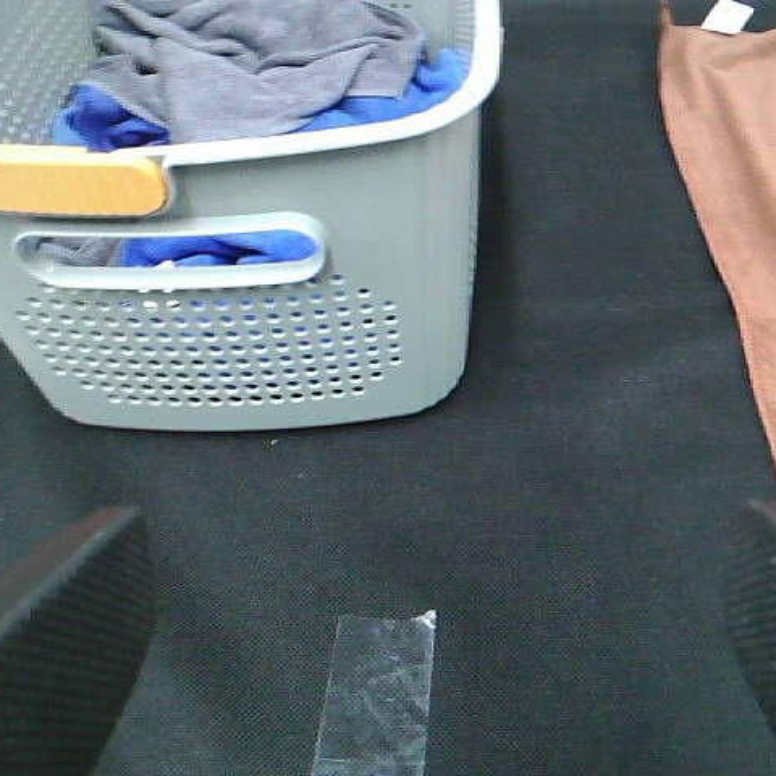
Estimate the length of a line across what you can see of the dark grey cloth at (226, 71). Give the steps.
Actual span ≈ 21.1 cm
Opposite edges: (89, 71), (413, 71)
Apparent span = 413 − 89 = 324 px
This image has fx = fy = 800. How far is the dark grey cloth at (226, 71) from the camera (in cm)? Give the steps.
Depth = focal length × actual span / apparent span = 800 × 21.1 / 324 = 52.1 cm
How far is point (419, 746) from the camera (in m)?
0.330
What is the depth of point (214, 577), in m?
0.381
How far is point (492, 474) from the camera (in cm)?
41.0
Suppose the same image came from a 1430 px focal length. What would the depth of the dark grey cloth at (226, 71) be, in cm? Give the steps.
Depth = focal length × actual span / apparent span = 1430 × 21.1 / 324 = 93.1 cm
